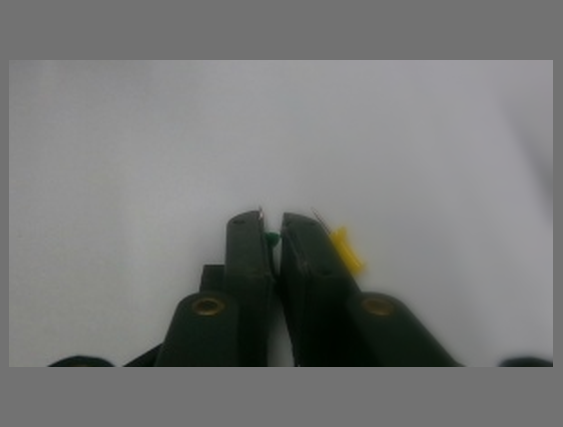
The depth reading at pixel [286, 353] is 0.097 metres.
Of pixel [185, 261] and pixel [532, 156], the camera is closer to pixel [185, 261].
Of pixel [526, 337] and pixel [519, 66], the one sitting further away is pixel [519, 66].
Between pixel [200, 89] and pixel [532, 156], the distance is 0.116 metres.
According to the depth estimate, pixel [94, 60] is 0.139 metres from the camera.
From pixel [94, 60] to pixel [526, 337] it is 0.166 metres.
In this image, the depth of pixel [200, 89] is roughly 0.138 metres.
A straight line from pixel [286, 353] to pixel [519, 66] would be 0.139 metres long.
